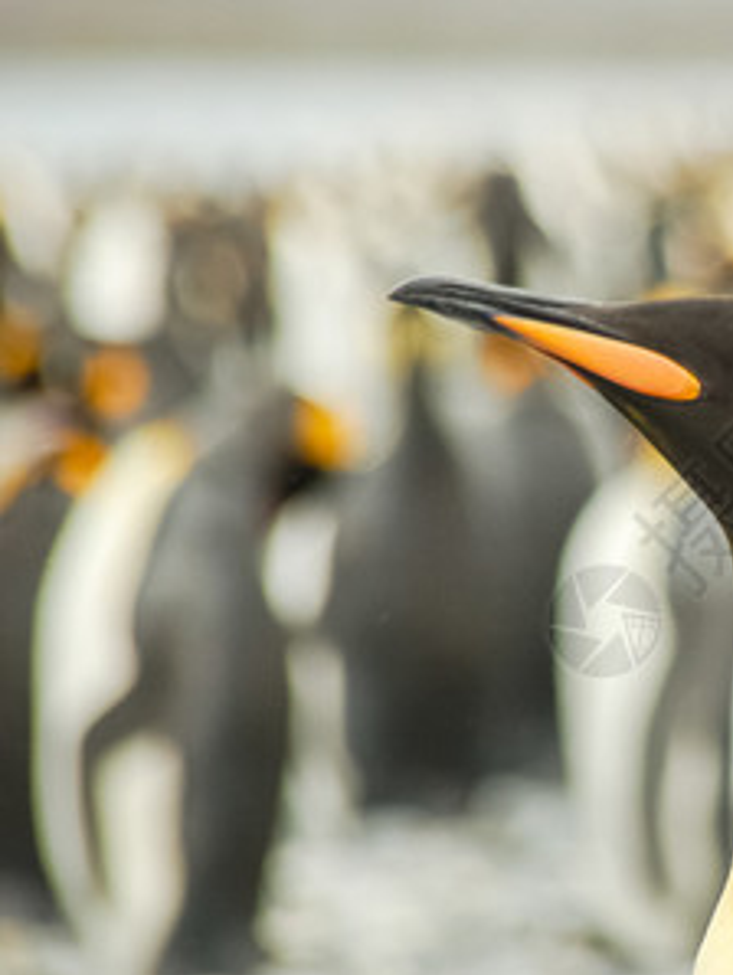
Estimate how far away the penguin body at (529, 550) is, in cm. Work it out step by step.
Opposite edges: (549, 379), (500, 773)
Physical span ~ 37.7 cm
Span in the image = sqrt((549 - 500)**2 + (773 - 379)**2) = 397 px
Focal length ~ 15500 px
Distance = focal length * physical span / span in the image = 15500 * 37.7 / 397 = 1471.9 cm
